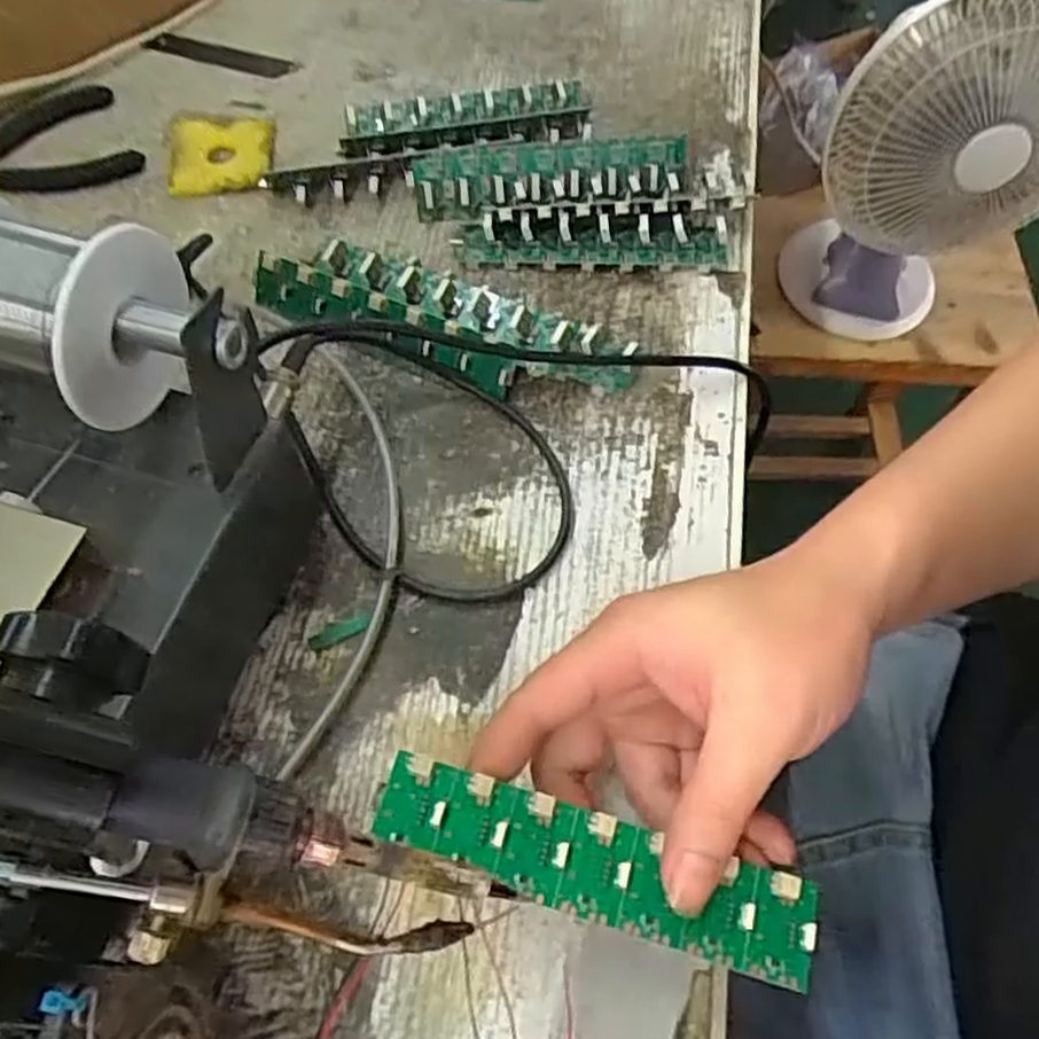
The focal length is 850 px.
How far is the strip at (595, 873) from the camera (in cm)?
25.9
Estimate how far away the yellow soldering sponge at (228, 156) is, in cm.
47.6
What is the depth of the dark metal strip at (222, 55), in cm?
52.5
